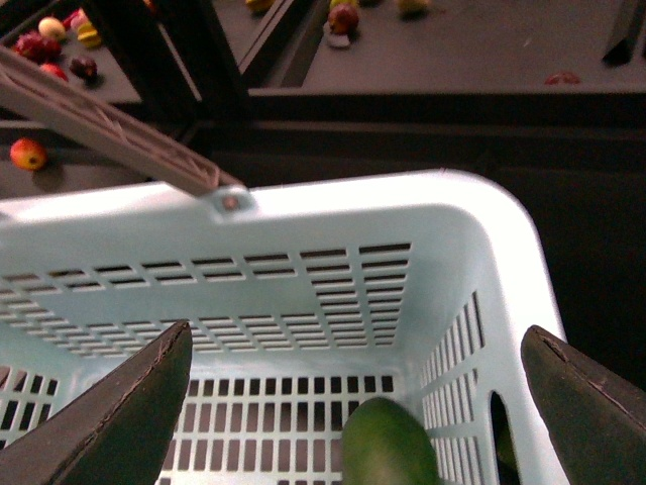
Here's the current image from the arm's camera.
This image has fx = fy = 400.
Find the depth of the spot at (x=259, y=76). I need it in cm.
100.9 cm
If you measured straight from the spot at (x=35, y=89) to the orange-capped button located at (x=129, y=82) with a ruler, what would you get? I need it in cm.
no orange-capped button in view
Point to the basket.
(x=304, y=216)
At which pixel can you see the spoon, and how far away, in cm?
no spoon in this image
